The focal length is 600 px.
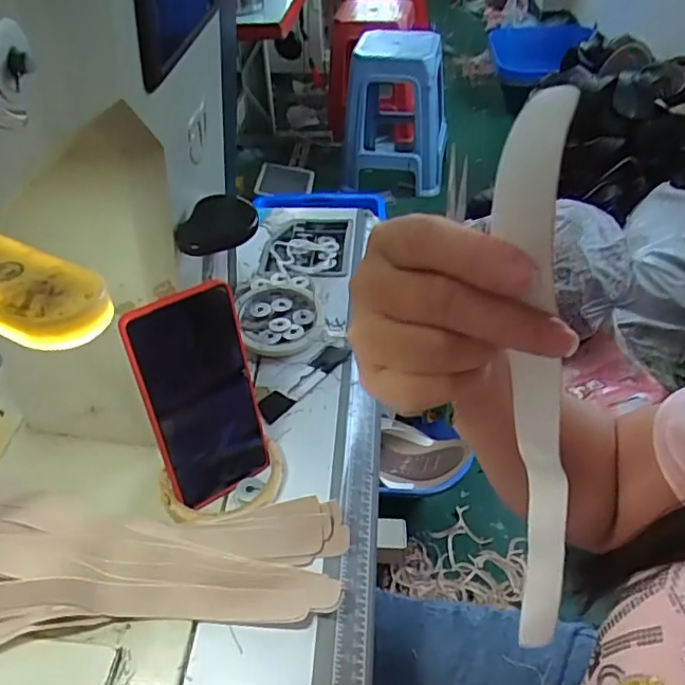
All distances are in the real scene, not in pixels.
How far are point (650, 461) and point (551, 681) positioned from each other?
0.733ft

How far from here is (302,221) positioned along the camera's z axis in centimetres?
74.4

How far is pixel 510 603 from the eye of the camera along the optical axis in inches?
46.14

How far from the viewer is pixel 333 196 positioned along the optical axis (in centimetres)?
190.1

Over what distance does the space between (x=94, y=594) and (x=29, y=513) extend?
78mm

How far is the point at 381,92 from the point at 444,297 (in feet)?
6.545

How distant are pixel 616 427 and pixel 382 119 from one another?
201.8cm

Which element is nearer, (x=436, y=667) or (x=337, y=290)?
(x=436, y=667)

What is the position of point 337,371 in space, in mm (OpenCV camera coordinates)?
(-4, 27, 565)

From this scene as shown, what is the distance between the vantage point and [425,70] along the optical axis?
184.5 cm

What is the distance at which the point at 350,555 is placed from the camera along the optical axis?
1.450 ft

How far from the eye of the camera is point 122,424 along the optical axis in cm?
48.2

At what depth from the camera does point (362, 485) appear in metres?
0.490

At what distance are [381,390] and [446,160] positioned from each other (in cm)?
215.0

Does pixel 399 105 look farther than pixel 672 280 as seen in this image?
Yes

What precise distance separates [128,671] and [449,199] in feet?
7.079

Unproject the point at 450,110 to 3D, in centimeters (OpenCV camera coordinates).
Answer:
(40.9, -87.6, 227.9)

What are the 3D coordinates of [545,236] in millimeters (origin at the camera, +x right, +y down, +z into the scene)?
(60, -31, 179)

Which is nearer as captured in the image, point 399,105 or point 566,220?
point 566,220

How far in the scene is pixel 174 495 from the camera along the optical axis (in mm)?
440

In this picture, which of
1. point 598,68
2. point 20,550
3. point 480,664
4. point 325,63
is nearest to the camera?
point 20,550

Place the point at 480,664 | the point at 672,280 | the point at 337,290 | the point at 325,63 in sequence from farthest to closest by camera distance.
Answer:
the point at 325,63 > the point at 672,280 > the point at 337,290 > the point at 480,664

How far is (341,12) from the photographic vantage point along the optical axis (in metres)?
2.096
